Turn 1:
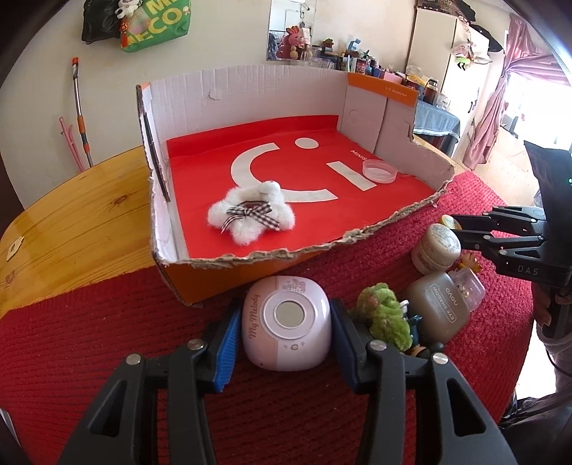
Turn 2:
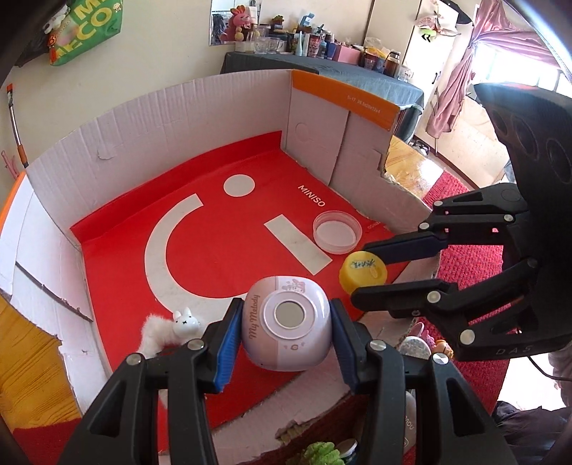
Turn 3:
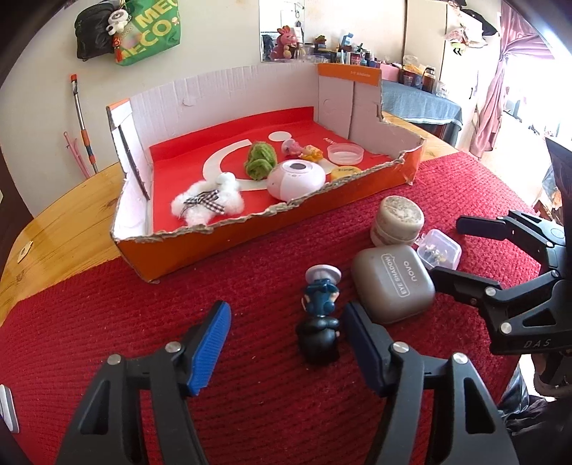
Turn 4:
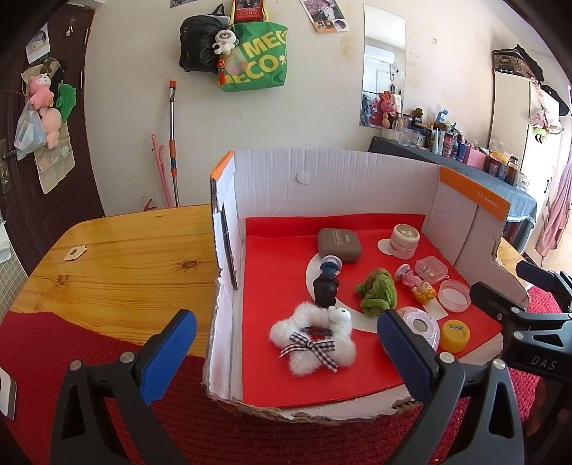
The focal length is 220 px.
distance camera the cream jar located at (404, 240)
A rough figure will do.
Estimated at 9 inches.
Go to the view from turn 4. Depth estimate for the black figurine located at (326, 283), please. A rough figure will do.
7 inches.
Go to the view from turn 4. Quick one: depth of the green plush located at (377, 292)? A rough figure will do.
It's roughly 6 inches from the lens.
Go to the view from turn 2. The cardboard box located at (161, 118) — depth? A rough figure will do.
Estimated at 6 inches.
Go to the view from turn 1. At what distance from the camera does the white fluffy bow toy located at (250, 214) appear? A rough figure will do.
6 inches.
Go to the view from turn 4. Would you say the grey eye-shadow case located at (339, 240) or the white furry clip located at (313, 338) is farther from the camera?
Farther: the grey eye-shadow case
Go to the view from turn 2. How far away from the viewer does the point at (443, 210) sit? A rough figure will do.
Its depth is about 5 inches.
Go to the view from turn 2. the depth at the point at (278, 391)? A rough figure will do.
That's 4 inches.
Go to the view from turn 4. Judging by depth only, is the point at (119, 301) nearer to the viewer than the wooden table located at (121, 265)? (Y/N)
Y
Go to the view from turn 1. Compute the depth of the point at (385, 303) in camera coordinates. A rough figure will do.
Maybe 4 inches.
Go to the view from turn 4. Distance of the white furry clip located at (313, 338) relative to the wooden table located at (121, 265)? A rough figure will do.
Estimated: 10 inches.
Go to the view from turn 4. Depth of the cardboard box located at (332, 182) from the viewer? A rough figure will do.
About 10 inches.
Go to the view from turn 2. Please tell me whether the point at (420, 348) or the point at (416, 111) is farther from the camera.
I think the point at (416, 111).
